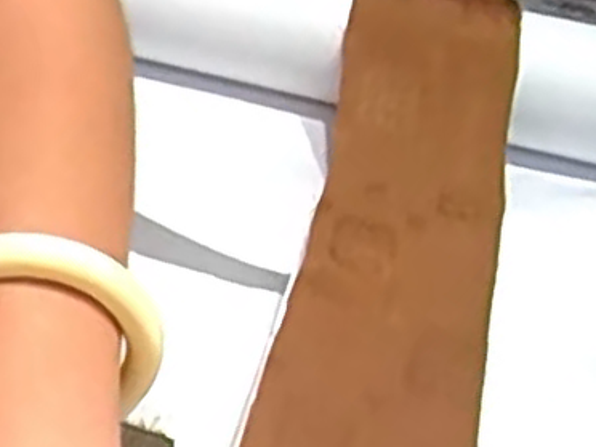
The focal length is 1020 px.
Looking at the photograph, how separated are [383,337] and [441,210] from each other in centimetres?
9.1

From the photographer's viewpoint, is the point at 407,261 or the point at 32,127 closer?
the point at 32,127

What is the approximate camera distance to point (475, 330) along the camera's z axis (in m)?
0.43

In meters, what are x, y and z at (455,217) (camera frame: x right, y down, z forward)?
(0.074, -0.003, 0.487)

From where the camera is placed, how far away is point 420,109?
52.3 cm

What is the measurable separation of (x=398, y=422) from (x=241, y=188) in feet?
0.70

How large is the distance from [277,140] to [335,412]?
20.8 cm

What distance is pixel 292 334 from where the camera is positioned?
42.2 centimetres

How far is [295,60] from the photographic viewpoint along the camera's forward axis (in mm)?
553

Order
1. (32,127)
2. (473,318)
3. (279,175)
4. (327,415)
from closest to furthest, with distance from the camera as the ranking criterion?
(32,127)
(327,415)
(473,318)
(279,175)

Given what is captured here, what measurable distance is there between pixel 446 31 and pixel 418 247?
14.5cm

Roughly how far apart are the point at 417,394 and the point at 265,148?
204 millimetres

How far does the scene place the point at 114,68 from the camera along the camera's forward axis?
34.6 cm

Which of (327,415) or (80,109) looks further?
(327,415)

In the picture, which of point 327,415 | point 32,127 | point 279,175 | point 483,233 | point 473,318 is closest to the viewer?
point 32,127

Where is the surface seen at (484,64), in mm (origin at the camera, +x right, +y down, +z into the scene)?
(94, -80, 537)

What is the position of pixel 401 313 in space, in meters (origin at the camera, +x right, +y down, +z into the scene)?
(0.044, 0.038, 0.434)

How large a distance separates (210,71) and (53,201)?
277 millimetres

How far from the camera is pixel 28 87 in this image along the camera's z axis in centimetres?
32.1

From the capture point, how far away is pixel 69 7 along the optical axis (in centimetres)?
33.9

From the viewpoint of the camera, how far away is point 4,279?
10.87 inches

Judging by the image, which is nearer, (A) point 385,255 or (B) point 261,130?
(A) point 385,255

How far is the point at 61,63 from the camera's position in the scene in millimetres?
328
